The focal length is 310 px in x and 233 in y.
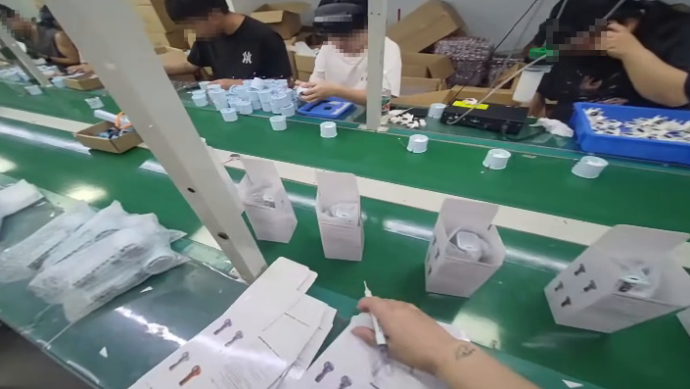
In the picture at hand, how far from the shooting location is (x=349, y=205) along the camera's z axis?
20.63 inches

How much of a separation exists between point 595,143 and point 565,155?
8.1 centimetres

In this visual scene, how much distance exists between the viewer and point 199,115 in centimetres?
129.8

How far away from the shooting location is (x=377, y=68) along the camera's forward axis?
850mm

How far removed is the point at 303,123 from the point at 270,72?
0.641 meters

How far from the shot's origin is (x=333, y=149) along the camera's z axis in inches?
41.36

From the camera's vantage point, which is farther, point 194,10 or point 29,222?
point 194,10

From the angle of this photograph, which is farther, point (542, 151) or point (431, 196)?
point (542, 151)

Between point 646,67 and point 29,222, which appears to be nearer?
point 29,222

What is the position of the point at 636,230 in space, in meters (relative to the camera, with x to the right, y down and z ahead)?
(0.367, 0.058, 0.431)

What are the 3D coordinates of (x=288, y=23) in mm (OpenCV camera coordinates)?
(-569, -2280, 2866)

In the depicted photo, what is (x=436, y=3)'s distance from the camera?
2.704 metres

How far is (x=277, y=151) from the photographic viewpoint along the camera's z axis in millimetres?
1128

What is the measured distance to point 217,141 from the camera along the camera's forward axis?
127.6 cm

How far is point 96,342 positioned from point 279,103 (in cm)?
98.7

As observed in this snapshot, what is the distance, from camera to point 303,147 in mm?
1087

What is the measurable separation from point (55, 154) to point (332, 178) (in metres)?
1.355

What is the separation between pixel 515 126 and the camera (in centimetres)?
101.6

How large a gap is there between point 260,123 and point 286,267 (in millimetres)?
798

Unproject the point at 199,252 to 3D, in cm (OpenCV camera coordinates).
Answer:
(-30.0, 15.7, 63.6)

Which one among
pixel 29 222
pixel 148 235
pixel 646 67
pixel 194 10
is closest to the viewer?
pixel 148 235

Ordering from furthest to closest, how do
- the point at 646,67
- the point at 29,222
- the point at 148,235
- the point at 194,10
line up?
the point at 194,10 → the point at 646,67 → the point at 29,222 → the point at 148,235

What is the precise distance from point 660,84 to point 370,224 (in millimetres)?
1026
